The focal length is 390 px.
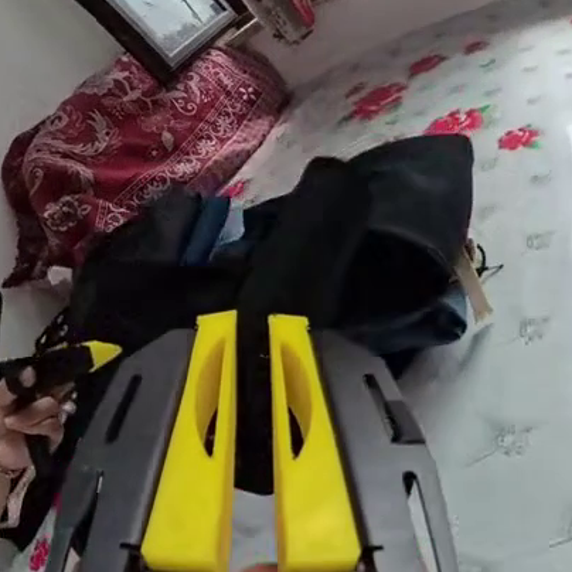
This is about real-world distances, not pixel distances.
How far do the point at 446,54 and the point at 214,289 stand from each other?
1.064 metres

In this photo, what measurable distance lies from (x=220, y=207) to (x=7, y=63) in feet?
4.813

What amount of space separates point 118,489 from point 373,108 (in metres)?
1.262

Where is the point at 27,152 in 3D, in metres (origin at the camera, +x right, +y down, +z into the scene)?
(-0.906, -0.505, 1.196)

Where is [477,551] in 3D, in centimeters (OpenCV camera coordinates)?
(19.6, 24.9, 31.1)

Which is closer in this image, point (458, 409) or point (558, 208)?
point (458, 409)

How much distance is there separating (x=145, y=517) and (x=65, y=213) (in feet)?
4.530

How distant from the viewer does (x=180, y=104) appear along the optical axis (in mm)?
1417

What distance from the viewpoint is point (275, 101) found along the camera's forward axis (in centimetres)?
164.0

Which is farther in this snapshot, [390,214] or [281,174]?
[281,174]

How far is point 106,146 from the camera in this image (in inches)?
49.83

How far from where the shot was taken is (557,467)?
0.321m

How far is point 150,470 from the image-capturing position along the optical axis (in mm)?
67

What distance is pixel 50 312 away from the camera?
1.485m

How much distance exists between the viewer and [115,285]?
702 millimetres

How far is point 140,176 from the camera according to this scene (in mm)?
1276

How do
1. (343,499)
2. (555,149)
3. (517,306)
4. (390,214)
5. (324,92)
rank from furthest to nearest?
(324,92)
(555,149)
(517,306)
(390,214)
(343,499)

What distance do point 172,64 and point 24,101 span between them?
67.6 cm

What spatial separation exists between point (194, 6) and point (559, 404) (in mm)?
1955

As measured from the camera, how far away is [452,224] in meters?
0.378

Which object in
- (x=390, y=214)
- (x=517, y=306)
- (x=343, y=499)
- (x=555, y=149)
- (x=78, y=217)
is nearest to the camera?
(x=343, y=499)

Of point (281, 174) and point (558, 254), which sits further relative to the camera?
point (281, 174)

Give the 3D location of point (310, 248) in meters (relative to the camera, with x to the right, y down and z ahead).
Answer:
(0.028, -0.042, 0.446)
